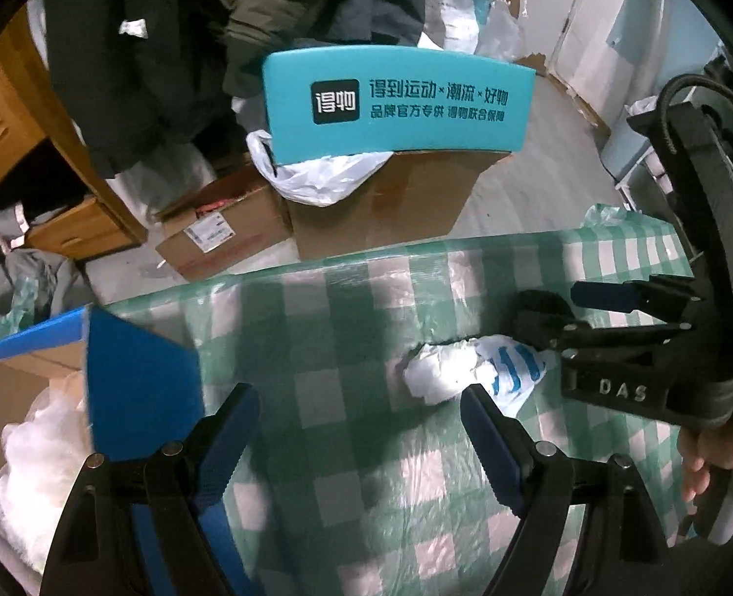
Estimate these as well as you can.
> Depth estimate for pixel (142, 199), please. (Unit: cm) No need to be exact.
45 cm
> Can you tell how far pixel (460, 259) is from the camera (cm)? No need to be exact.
21 cm
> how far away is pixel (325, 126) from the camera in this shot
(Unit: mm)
289 mm
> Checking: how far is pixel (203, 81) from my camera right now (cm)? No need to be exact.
26 cm
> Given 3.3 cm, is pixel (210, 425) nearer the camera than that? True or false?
False
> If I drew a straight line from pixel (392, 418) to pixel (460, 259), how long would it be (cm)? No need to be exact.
12 cm
